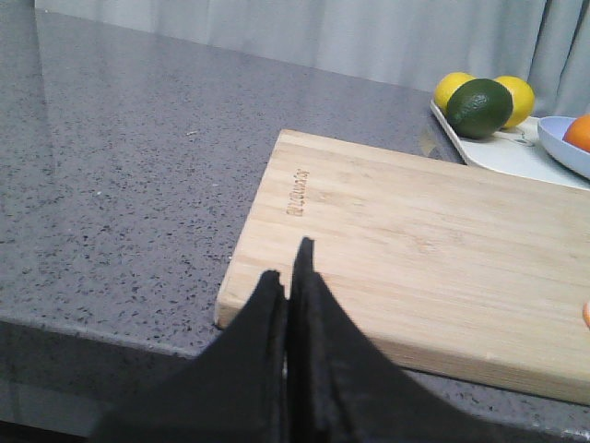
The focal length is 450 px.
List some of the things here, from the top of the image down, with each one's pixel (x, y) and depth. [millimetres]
1. yellow lemon: [452, 81], 590 mm
2. yellow lemon: [523, 95], 568 mm
3. light blue bowl: [551, 130], 554 mm
4. white cutting board: [518, 150], 529 mm
5. wooden cutting board: [455, 270], 248 mm

